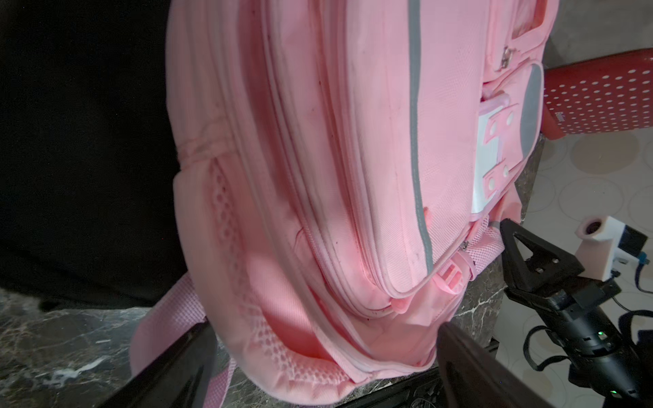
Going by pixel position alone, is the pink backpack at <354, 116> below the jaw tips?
No.

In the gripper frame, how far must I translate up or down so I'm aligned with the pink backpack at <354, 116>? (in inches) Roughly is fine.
You'd move 3 in up.

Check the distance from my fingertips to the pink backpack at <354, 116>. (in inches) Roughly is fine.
About 3 in from the pink backpack at <354, 116>.

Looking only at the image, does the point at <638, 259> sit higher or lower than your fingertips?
The point at <638, 259> is higher in the image.

